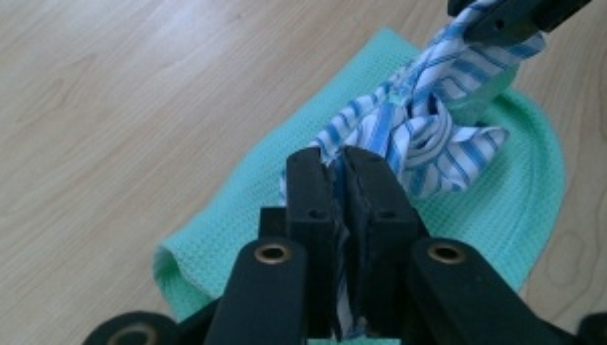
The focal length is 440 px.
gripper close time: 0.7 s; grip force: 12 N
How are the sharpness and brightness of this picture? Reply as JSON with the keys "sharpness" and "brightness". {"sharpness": "slightly soft", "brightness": "moderate"}
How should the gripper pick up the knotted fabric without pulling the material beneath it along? Pinch only the raised, bunched part of the knotted fabric and lift it straight up slowly.
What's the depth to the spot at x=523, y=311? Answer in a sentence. Measured from the camera, the spot at x=523, y=311 is 5.9 cm away.
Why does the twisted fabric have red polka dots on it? It doesn't have red polka dots; it has blue and white stripes.
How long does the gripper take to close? 0.7 s
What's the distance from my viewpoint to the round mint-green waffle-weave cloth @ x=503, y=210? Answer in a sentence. In camera coordinates, the round mint-green waffle-weave cloth @ x=503, y=210 has a depth of 19.2 cm.
